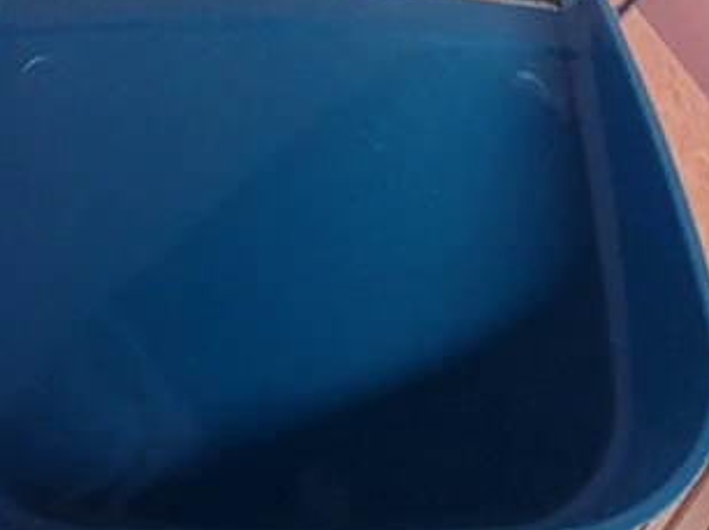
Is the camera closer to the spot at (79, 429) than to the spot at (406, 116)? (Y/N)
Y
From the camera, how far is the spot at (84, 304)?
11.9cm
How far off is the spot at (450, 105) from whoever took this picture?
14.1cm
